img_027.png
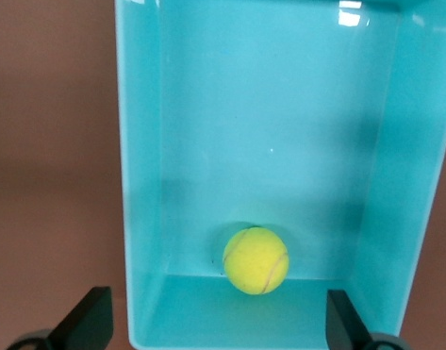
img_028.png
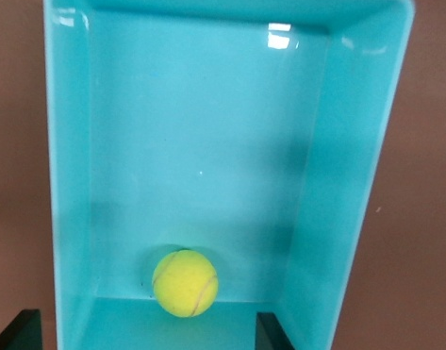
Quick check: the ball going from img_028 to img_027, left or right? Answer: right
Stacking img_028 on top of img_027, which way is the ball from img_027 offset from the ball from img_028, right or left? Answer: right
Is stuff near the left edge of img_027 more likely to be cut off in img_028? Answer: yes
